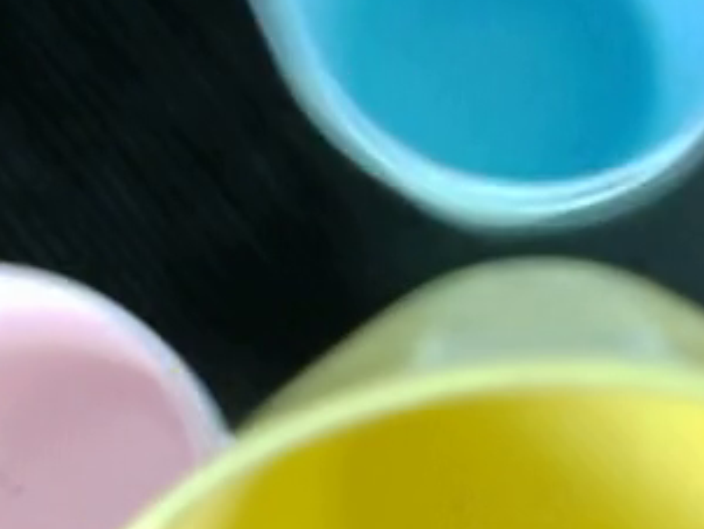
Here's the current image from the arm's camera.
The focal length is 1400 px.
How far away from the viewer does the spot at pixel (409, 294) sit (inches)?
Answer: The camera is 12.4in from the spot at pixel (409, 294).
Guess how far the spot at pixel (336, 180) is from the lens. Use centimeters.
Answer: 32.2cm from the camera.
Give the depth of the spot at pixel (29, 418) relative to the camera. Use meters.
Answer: The camera is 0.298m from the spot at pixel (29, 418).
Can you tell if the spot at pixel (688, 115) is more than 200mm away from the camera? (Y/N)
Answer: Y
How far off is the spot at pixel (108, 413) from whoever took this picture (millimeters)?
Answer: Its depth is about 305mm.
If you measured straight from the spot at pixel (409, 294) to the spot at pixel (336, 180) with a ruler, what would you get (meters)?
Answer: Around 0.031m.
